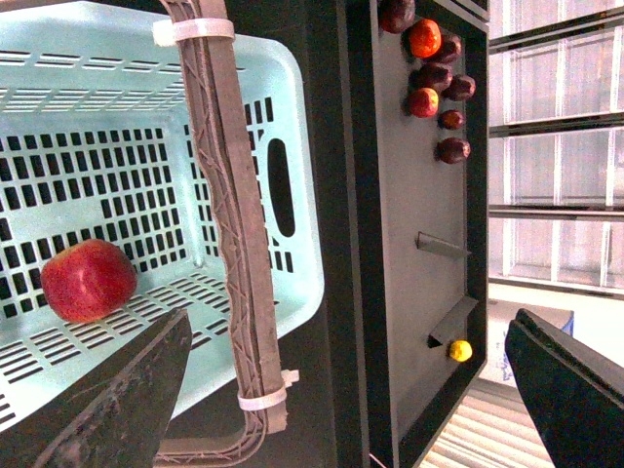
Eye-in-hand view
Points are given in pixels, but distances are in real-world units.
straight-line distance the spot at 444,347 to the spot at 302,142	105.6 centimetres
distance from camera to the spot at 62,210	40.0 centimetres
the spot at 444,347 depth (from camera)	124.6 centimetres
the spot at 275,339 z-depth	22.9 centimetres
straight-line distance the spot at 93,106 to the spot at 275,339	32.2 centimetres
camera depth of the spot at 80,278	37.4 centimetres
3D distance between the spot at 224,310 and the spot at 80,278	14.3 centimetres
